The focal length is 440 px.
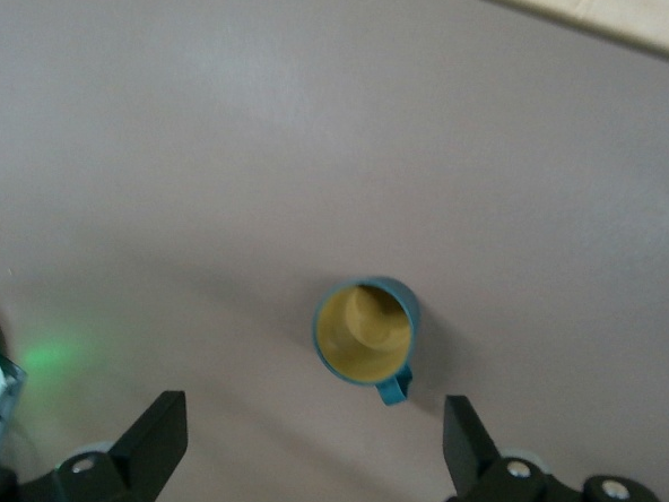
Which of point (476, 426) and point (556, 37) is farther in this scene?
point (556, 37)

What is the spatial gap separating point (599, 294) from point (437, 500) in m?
0.250

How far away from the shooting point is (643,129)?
1.217ft

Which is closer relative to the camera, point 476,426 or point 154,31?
point 476,426

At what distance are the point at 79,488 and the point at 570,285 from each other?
0.398 meters

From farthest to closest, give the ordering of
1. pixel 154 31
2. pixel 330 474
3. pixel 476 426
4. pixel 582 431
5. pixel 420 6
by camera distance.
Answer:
pixel 154 31
pixel 330 474
pixel 420 6
pixel 582 431
pixel 476 426

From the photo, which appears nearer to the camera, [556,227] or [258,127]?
[556,227]

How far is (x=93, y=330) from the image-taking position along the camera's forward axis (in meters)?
0.531

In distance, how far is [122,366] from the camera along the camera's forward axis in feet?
1.707

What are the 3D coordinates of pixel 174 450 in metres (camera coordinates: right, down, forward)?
(-0.052, 0.065, 0.142)

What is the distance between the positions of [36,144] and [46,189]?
0.192 feet

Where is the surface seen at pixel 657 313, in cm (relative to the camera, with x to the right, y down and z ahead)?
(28.0, 5.4, 37.1)

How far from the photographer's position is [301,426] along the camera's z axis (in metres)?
0.461

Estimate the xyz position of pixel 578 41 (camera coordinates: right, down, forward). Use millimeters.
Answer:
(218, -188, 384)

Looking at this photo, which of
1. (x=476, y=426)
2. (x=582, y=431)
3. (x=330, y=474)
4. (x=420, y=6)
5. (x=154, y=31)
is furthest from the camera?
(x=154, y=31)

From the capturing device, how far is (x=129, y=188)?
1.686 feet

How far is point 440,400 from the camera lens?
42.2 cm

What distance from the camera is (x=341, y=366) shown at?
36.3 cm

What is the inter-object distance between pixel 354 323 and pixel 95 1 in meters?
0.486

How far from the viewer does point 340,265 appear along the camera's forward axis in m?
0.447

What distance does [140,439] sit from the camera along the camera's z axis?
0.119m

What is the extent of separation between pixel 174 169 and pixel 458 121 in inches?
12.26

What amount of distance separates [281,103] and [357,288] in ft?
0.688
